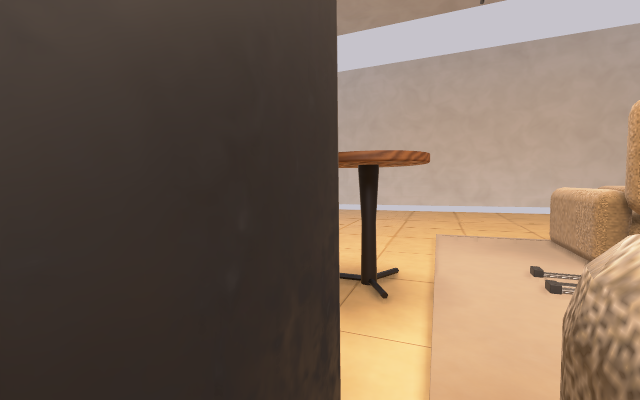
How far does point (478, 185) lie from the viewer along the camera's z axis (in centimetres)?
571.5

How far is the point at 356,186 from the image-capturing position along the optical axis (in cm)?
662.7

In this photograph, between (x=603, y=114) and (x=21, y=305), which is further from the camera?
(x=603, y=114)

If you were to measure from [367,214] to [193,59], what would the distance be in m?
1.302

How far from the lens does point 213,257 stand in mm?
147

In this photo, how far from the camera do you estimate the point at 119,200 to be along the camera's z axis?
103 mm

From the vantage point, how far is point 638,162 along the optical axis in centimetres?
142.0

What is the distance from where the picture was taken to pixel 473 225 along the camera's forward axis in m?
3.274

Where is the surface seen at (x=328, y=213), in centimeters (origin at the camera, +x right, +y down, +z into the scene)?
(0.9, 1.4, 30.1)

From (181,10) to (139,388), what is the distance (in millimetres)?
155

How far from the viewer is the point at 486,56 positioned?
5539mm

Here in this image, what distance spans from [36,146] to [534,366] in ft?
3.304

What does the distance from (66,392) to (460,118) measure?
6.559 m

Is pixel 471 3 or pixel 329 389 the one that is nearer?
pixel 329 389

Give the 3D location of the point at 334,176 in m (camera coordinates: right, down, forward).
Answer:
(0.016, -0.025, 0.317)

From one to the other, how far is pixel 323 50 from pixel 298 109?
0.090 m

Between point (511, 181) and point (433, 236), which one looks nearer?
point (433, 236)

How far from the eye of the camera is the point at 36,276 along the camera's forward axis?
0.269ft

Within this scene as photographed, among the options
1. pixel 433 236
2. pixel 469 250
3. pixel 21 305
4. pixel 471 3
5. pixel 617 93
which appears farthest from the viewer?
pixel 617 93

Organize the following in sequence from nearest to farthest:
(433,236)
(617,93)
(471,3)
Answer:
(433,236) < (471,3) < (617,93)

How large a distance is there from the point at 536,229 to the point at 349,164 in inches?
103.67

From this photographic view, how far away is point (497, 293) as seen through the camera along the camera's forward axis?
1.226 metres

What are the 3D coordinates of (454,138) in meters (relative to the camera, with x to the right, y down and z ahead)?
(2.671, -1.222, 5.824)
